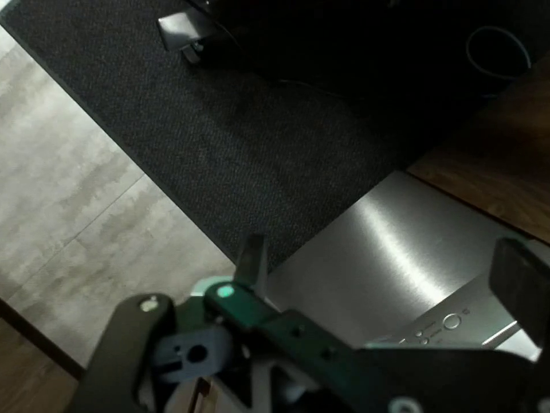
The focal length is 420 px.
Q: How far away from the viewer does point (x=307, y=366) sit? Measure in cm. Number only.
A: 8
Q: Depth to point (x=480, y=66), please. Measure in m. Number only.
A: 1.15
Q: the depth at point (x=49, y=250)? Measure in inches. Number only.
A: 50
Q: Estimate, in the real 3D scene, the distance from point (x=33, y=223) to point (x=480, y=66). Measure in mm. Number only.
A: 1353
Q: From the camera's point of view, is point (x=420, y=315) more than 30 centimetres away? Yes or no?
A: Yes
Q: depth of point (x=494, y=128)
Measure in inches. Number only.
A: 36
